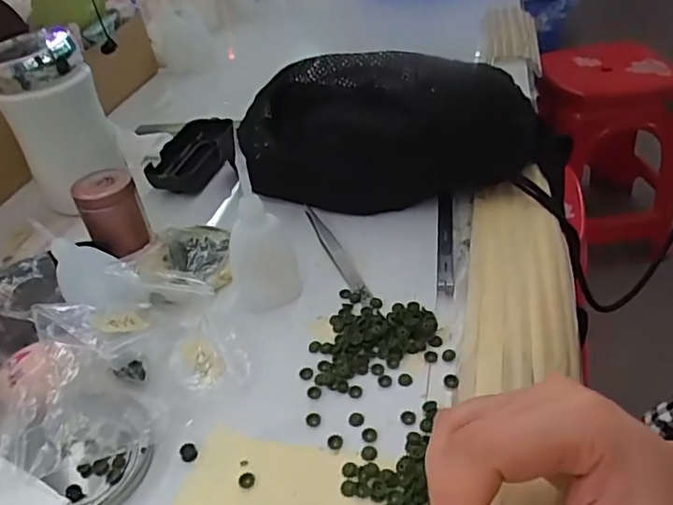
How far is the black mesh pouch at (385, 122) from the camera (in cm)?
46.3
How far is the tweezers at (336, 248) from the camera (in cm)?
43.9
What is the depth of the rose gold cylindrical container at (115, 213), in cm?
44.3
